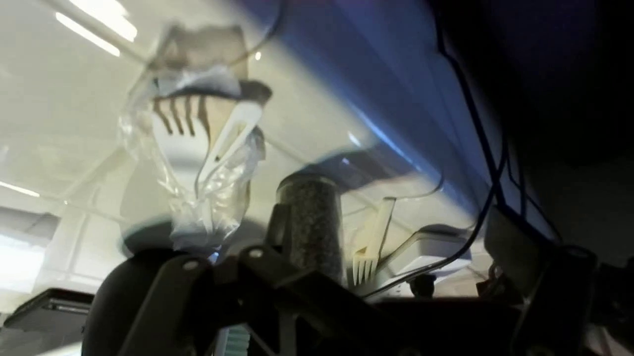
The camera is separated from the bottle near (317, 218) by 0.208 meters.
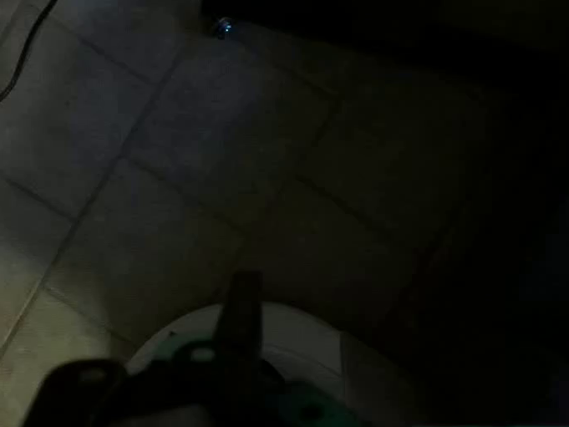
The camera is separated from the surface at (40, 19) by 1.192 meters.
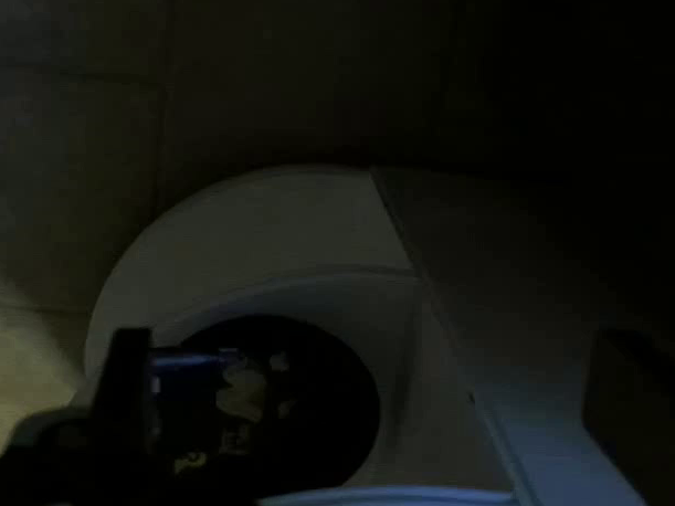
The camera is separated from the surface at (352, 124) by 0.949 meters.
